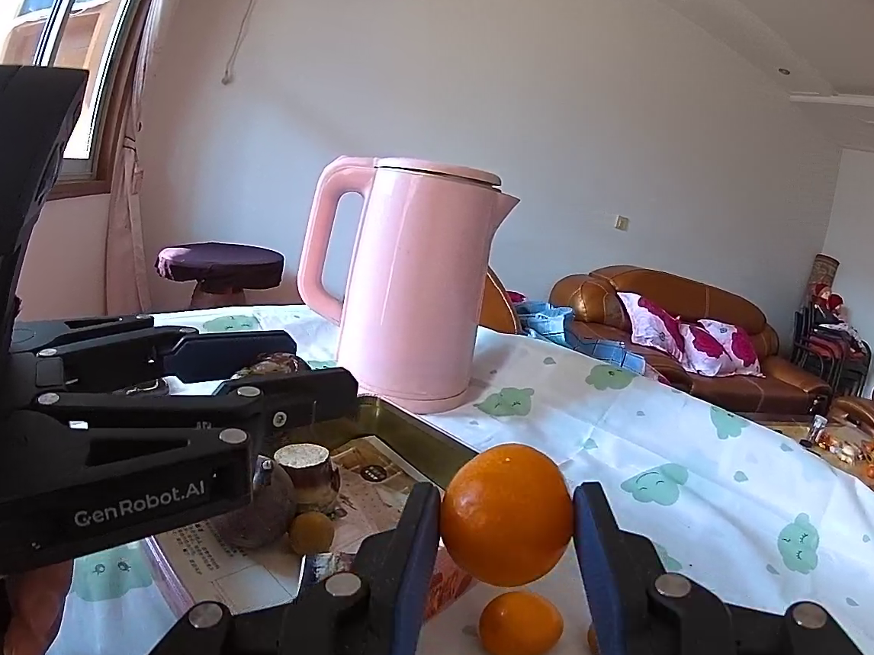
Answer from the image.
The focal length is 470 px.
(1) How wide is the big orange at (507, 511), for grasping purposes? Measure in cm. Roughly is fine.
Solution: 3 cm
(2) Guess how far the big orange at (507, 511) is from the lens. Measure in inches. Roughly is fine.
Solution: 4 in
